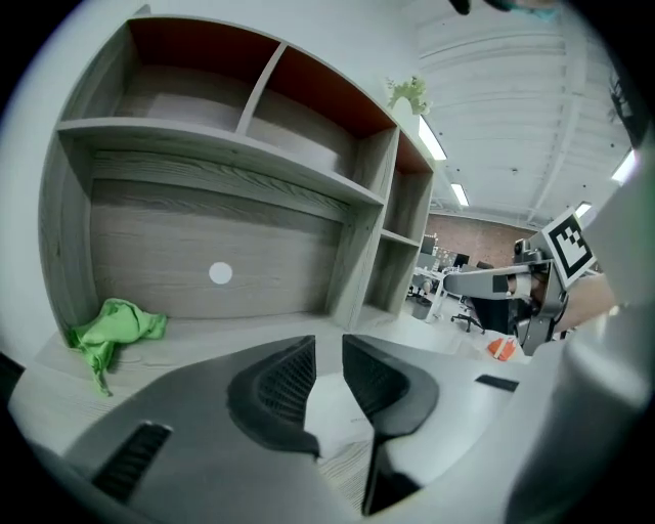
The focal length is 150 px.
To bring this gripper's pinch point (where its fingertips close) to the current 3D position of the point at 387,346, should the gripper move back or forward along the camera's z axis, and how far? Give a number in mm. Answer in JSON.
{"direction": "back", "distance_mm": 27}

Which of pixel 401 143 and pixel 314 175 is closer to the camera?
pixel 314 175

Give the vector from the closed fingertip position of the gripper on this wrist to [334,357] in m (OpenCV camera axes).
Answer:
(0.005, 0.143, 0.176)

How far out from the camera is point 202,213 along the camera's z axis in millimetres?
239

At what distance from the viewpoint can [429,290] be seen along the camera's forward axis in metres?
2.726

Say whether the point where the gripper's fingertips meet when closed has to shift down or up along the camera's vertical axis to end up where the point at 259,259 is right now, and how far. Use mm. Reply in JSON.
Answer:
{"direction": "up", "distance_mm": 60}

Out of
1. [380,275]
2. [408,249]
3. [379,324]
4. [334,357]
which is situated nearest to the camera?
[334,357]

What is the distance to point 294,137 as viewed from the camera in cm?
29.2

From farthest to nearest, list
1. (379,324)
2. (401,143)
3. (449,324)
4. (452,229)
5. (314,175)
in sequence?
(452,229) → (449,324) → (379,324) → (401,143) → (314,175)

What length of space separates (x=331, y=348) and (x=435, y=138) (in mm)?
2367

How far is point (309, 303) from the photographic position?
0.442 metres

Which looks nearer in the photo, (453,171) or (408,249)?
(408,249)

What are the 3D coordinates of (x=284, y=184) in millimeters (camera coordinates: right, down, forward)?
(-92, -163, 296)

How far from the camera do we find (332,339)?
345 millimetres

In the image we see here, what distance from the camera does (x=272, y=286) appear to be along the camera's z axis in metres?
0.365

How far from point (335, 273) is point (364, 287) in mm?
110

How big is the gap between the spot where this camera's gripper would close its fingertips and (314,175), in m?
0.236

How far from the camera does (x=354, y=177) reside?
403 mm

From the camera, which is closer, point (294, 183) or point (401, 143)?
point (294, 183)

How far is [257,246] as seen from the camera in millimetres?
321

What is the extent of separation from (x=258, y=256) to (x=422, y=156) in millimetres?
536

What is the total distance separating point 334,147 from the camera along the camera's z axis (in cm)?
35.2

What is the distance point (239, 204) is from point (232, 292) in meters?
0.192

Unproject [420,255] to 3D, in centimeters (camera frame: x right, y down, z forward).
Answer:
(149.1, -11.1, 227.5)

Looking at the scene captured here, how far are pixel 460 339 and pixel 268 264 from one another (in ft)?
2.323

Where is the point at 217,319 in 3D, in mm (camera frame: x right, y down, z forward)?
(-255, 133, 299)

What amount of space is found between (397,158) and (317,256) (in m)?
0.413
